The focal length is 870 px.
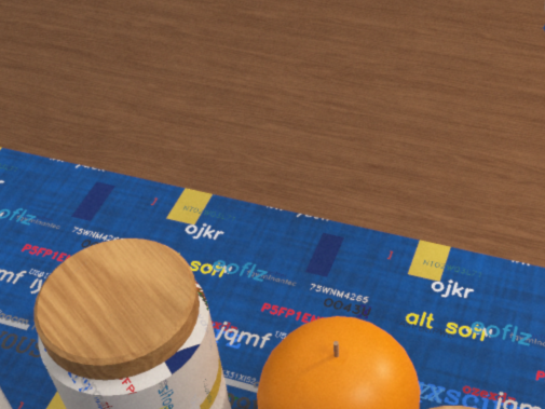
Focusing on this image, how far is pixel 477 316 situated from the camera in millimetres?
516

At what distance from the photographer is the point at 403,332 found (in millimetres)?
513

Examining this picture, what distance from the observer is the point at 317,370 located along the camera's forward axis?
1.351ft

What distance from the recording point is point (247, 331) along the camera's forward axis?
0.524 meters

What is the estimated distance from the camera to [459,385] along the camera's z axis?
1.589 feet

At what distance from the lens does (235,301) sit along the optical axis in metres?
0.541

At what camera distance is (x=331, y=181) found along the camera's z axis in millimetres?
1646

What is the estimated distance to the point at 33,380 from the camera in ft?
1.687

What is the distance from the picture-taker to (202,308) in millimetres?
396
